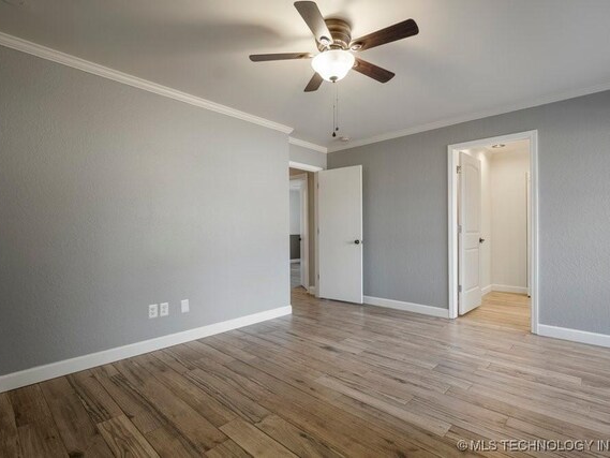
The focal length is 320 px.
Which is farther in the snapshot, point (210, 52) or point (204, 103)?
point (204, 103)

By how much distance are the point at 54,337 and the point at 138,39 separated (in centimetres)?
225

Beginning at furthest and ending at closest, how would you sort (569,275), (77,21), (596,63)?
(569,275), (596,63), (77,21)

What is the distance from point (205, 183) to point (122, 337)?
5.20ft

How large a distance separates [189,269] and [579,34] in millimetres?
3616

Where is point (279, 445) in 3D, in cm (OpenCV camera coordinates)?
(-13, 110, 162)

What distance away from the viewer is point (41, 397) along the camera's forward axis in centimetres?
212

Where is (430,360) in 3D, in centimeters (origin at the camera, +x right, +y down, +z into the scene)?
(104, 109, 261)

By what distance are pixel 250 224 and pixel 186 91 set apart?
1.50m

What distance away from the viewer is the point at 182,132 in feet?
10.2

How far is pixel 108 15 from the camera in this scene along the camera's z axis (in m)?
1.99

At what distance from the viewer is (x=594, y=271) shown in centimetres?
294

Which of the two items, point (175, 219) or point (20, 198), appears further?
point (175, 219)

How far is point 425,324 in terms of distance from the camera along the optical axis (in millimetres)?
3621

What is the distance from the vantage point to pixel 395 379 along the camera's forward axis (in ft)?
7.53

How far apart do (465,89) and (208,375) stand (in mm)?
3371

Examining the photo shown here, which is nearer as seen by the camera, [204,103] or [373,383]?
[373,383]

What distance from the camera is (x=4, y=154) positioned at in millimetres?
2215

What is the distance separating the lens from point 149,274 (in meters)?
2.87

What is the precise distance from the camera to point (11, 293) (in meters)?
2.22

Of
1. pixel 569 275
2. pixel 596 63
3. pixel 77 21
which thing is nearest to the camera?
pixel 77 21

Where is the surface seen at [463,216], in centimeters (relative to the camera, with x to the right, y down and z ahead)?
(200, -16, 395)

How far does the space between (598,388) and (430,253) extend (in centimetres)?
209
